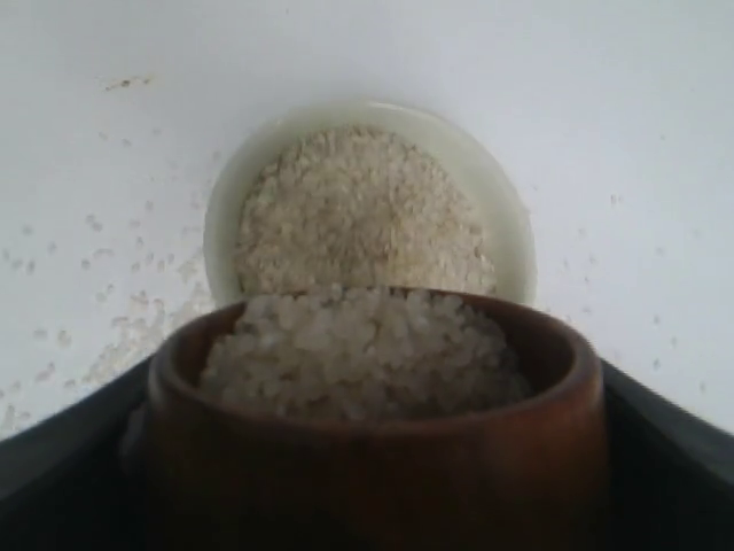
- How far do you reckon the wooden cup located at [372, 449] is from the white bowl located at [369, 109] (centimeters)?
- 19.1 cm.
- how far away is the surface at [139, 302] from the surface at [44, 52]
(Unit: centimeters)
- 13.3 cm.
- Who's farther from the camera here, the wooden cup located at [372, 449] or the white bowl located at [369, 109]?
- The white bowl.
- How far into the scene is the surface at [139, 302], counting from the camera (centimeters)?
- 23.9 cm.
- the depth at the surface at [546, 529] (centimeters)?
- 7.3 cm.
